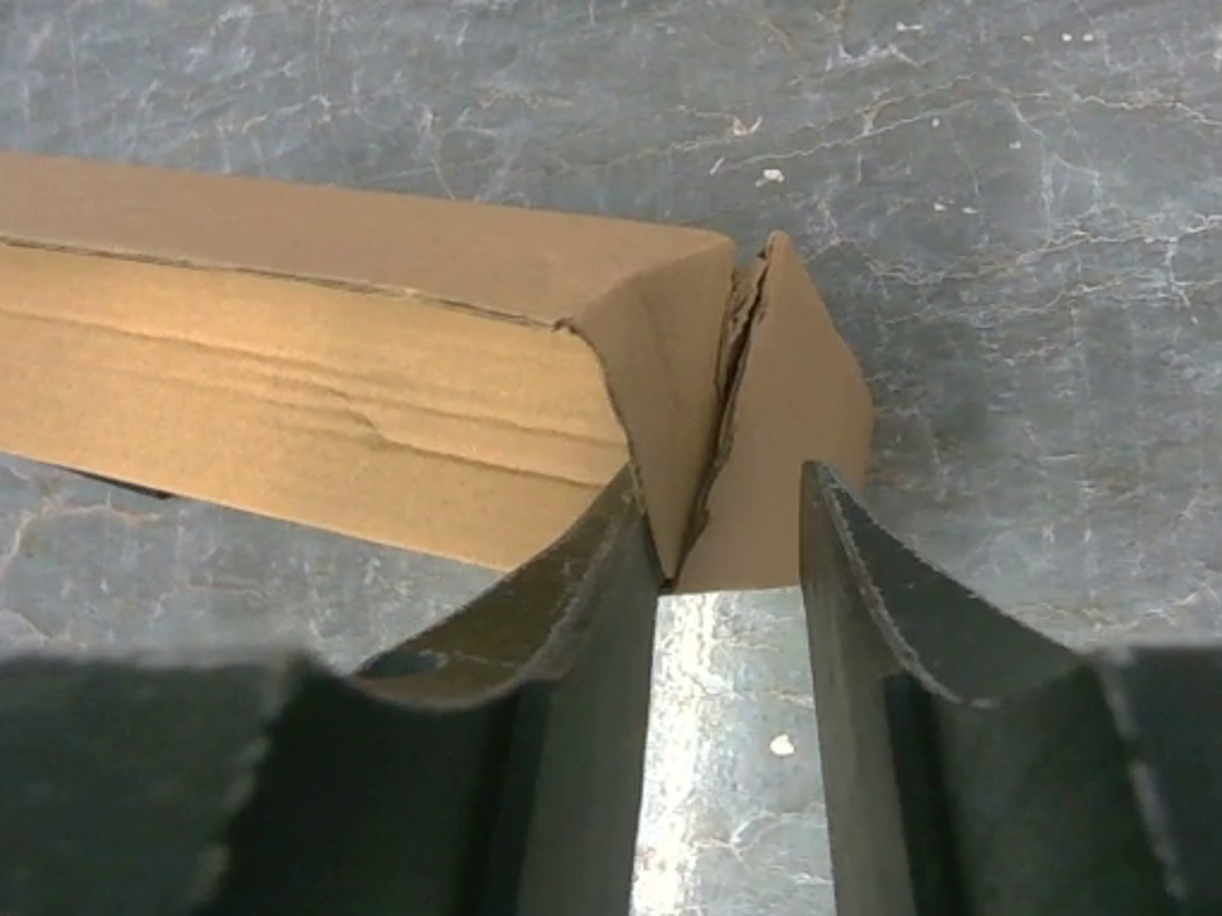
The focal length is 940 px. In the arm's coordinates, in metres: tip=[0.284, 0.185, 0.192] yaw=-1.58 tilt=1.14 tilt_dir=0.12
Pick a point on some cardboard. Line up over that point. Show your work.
Cardboard: at (422, 374)
Where the gripper would land: (732, 482)
Gap right in the picture ≈ -0.054 m
Gap up in the picture ≈ 0.020 m
Picture right, in the arm's axes = (cos(yaw), sin(yaw)) = (cos(-1.58), sin(-1.58)) = (-0.009, -1.000)
Picture up, in the arm's axes = (-sin(yaw), cos(yaw)) = (1.000, -0.009)
Move = gap right × picture right + gap up × picture up = -0.054 × (-0.009, -1.000) + 0.020 × (1.000, -0.009) = (0.020, 0.054) m
Goal = tip + move = (0.284, 0.185) + (0.020, 0.054) = (0.304, 0.239) m
Length of the move = √(0.020² + 0.054²) = 0.058 m
Lined up to begin with (within 0.02 m)? 0.058 ≥ 0.02, so no
